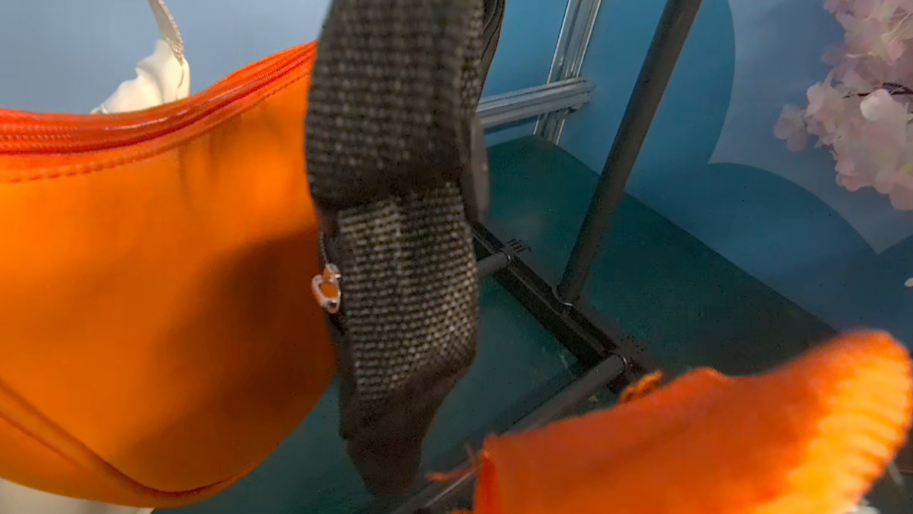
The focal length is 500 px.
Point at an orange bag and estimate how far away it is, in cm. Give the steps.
Pixel: (28, 287)
Edges: (20, 112), (41, 488)
Apparent size = sqrt((41 - 20)**2 + (488 - 112)**2) = 377 px
True size ~ 8.8 cm
Depth = focal length * true size / apparent size = 500 * 8.8 / 377 = 11.7 cm
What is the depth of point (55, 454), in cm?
12.5
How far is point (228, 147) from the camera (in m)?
0.16
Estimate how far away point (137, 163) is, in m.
0.13
